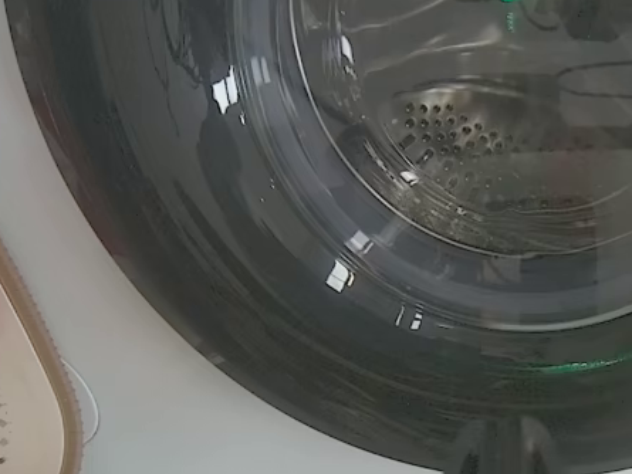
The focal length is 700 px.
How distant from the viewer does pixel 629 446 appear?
391mm

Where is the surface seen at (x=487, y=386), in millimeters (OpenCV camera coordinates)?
(113, 99, 447)

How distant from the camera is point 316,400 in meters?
0.447

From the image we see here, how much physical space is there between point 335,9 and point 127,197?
160 millimetres

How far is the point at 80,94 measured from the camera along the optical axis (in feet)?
1.401

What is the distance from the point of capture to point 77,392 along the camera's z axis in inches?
21.63

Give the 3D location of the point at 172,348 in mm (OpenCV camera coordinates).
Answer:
(-97, 78, 510)

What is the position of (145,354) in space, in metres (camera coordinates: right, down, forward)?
(-0.116, 0.084, 0.520)

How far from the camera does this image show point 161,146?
0.428 meters

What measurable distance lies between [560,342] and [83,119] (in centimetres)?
30.9

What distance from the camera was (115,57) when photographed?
42.2cm

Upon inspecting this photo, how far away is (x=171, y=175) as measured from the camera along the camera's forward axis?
0.431 metres

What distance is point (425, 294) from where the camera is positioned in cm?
47.0

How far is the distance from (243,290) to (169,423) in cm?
14.8

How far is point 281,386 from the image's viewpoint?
1.464 feet

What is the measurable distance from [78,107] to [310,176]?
0.131m
